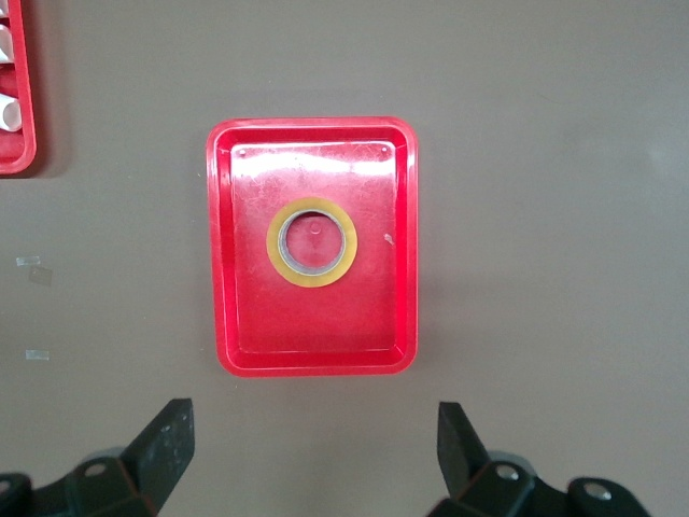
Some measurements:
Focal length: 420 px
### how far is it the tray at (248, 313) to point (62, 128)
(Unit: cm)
34.2 cm.

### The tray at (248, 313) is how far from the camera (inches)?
22.5 in.

